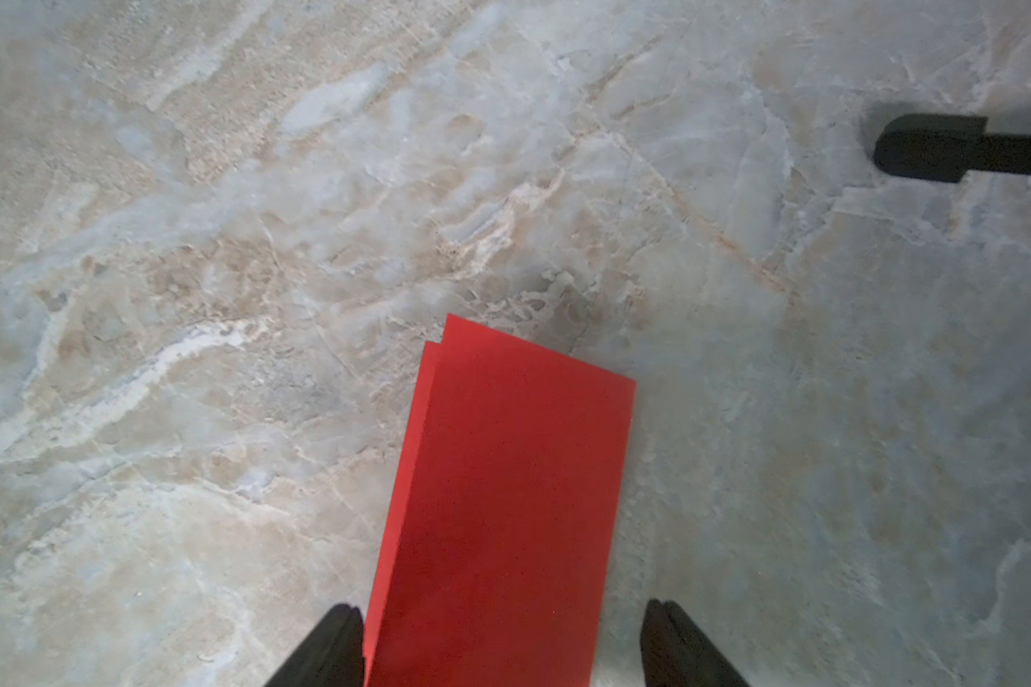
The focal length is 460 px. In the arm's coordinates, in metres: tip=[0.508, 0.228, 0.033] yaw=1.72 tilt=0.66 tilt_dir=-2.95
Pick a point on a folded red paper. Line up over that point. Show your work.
Folded red paper: pixel (497, 543)
Spot straight below the gripper: (502, 603)
Offset right in the image: about -0.001 m
Offset up in the image: about 0.017 m
Image right, in the arm's axes = (cos(yaw), sin(yaw)) = (cos(1.72), sin(1.72)) = (-0.149, 0.989)
Image up, in the arm's axes = (-sin(yaw), cos(yaw)) = (-0.989, -0.149)
Move = offset right * image right + offset up * image up = -0.001 * (-0.149, 0.989) + 0.017 * (-0.989, -0.149) = (-0.017, -0.004) m
Goal = tip + move = (0.508, 0.228) + (-0.017, -0.004) = (0.491, 0.224) m
Length of the move = sqrt((-0.017)^2 + (-0.004)^2) = 0.017 m
Lined up before moving (within 0.02 m)? 0.017 < 0.02, so yes
